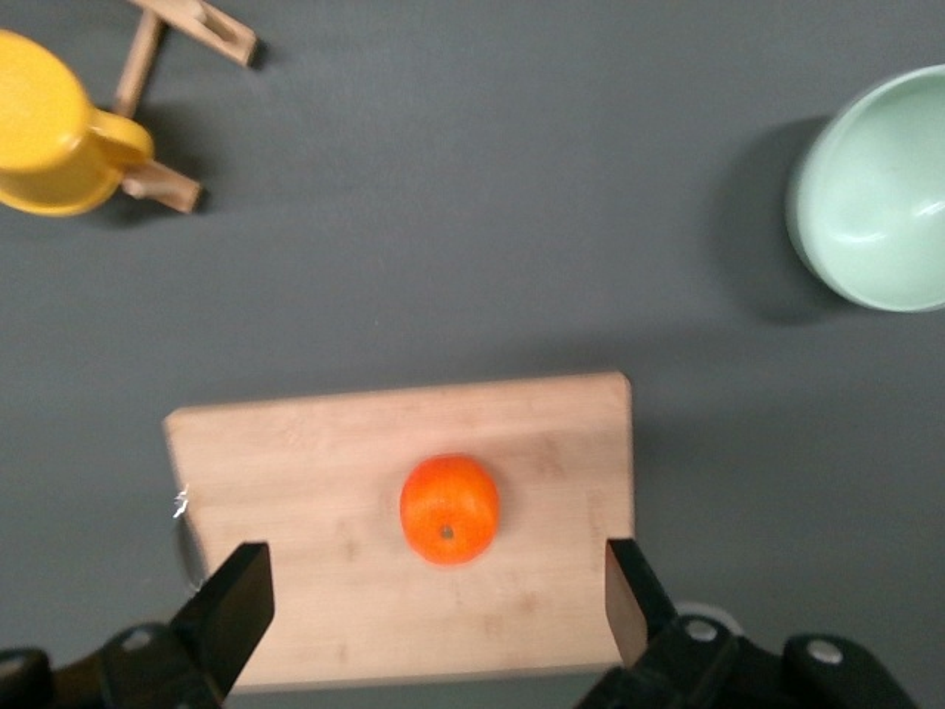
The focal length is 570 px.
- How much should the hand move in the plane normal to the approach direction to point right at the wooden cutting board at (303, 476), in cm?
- It's 11.8 centimeters left and 4.6 centimeters down in the gripper's frame.
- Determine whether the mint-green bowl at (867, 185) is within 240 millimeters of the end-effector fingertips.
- no
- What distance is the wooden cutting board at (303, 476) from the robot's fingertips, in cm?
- Close to 28.5 centimeters.
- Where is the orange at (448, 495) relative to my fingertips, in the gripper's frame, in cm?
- Measured from the fingertips in the gripper's frame, the orange at (448, 495) lies 0.9 centimeters left, 4.2 centimeters down and 19.9 centimeters forward.
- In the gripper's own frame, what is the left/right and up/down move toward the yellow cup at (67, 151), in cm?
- Aligning the claw with the yellow cup at (67, 151) in the gripper's frame takes 19.7 centimeters left and 15.6 centimeters up.
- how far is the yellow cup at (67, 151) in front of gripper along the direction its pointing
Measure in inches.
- 5.3 inches.
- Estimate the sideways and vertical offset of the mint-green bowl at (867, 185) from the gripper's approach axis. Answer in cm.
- To line the gripper up with the mint-green bowl at (867, 185) in its own frame, it should move 26.3 centimeters right and 15.8 centimeters up.
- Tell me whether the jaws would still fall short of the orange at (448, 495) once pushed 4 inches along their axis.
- yes
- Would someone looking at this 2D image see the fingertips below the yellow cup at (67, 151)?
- Yes.
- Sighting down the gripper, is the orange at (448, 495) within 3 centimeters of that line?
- no
